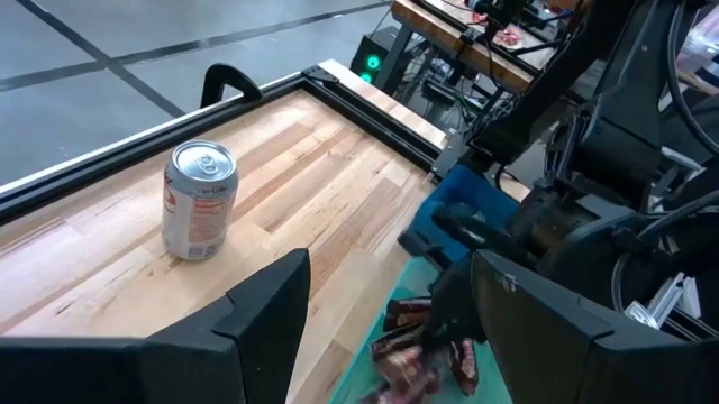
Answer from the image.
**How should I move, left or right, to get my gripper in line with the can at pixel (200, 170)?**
Left.

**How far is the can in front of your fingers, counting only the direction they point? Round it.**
0.22 meters.

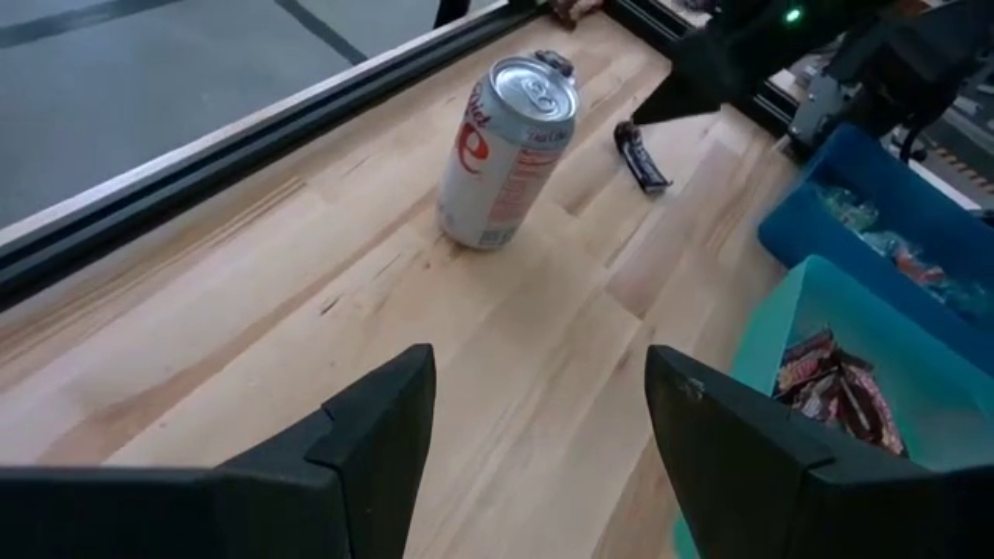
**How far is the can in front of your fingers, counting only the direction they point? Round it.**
0.19 meters.

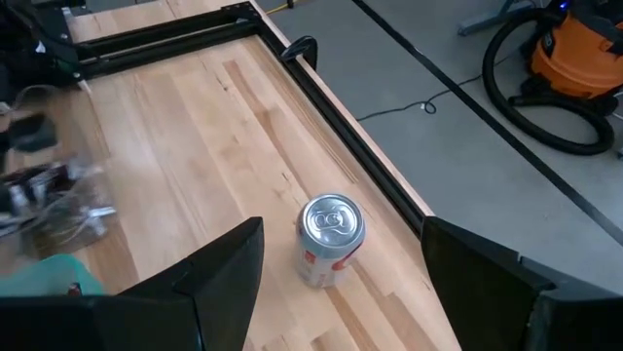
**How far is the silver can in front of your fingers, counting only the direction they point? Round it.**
0.15 meters.

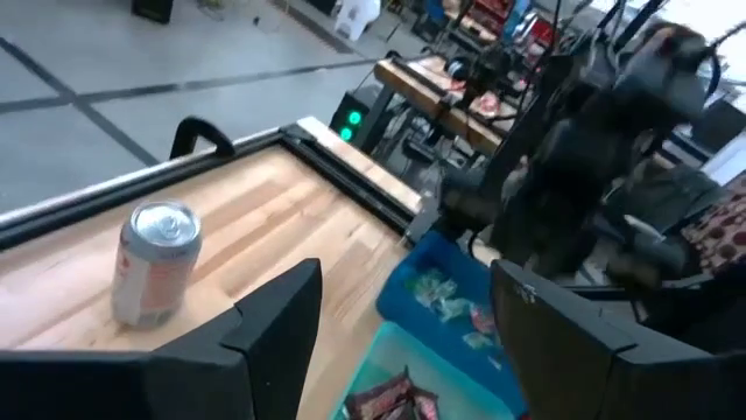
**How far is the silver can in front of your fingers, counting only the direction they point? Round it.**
0.20 meters.

